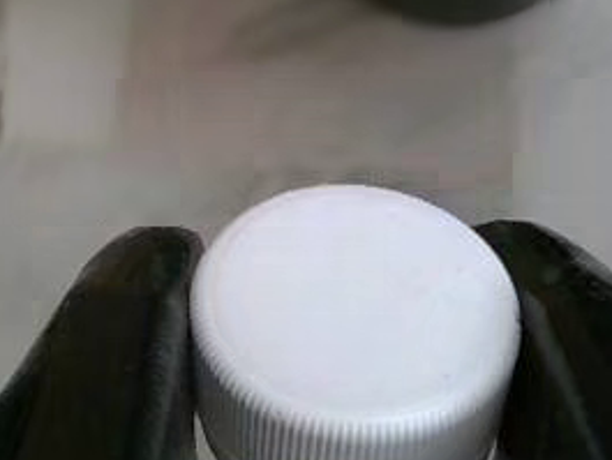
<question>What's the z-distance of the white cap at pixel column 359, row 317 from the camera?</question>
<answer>3.2 inches</answer>
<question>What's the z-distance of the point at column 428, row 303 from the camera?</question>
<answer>3.3 inches</answer>
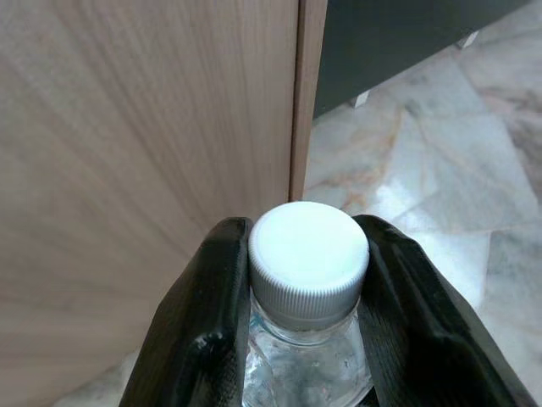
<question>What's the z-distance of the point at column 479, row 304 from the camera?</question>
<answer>29.6 inches</answer>
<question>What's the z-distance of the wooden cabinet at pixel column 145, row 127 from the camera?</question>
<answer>8.3 inches</answer>
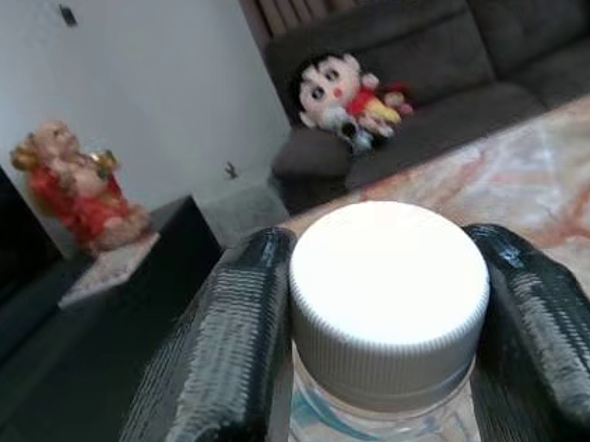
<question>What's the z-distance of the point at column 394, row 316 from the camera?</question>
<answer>3.0 inches</answer>
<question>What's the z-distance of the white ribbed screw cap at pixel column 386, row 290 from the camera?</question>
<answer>3.2 inches</answer>
